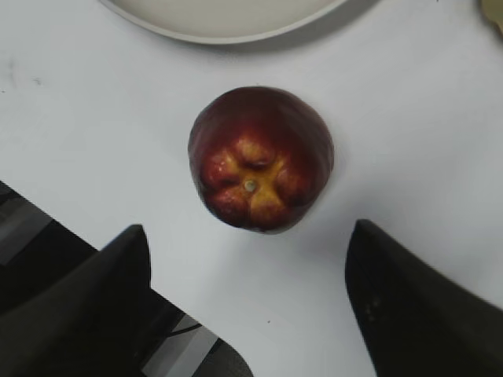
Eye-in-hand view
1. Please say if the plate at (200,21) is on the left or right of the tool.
Left, that's it.
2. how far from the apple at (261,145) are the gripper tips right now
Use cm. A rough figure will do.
That's about 5 cm.
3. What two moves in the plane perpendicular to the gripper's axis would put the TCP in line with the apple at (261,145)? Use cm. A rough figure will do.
Move the gripper 1 cm to the right and 2 cm up.
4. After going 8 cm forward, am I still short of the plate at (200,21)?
yes
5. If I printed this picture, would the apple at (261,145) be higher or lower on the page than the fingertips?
The apple at (261,145) is higher in the picture.
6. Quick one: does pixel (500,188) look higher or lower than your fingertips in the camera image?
In the camera image, pixel (500,188) appears higher than the fingertips.
